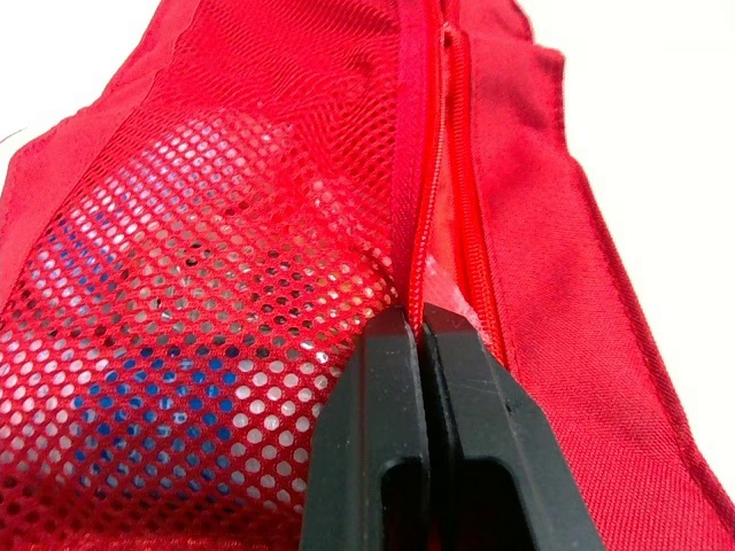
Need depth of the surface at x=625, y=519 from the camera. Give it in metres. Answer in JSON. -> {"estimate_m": 0.082}
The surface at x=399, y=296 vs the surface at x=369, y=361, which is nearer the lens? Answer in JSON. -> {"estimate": "surface at x=369, y=361"}
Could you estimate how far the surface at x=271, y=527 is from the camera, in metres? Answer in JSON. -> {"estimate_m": 0.080}
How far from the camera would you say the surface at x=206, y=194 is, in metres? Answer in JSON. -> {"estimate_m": 0.114}
